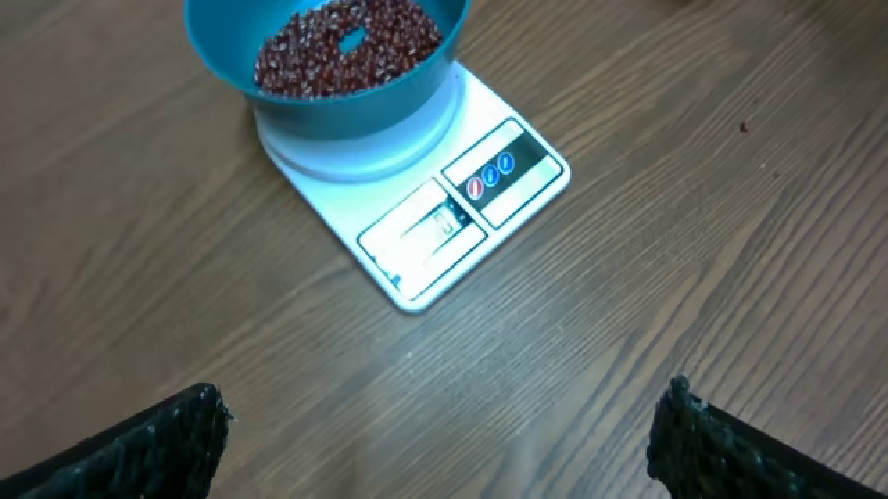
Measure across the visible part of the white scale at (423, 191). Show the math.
Actual span ≈ 15.1 cm
Edge pixels: (326, 224), (486, 86)
Apparent span = √((486 − 326)² + (224 − 86)²) = 211 px
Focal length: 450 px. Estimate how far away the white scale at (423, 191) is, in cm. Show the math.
Depth = focal length × actual span ÷ apparent span = 450 × 15.1 ÷ 211 = 32.2 cm
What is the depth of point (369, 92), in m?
0.231
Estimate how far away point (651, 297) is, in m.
0.293
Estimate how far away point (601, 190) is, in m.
0.321
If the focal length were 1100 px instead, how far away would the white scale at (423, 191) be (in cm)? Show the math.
Depth = focal length × actual span ÷ apparent span = 1100 × 15.1 ÷ 211 = 78.7 cm
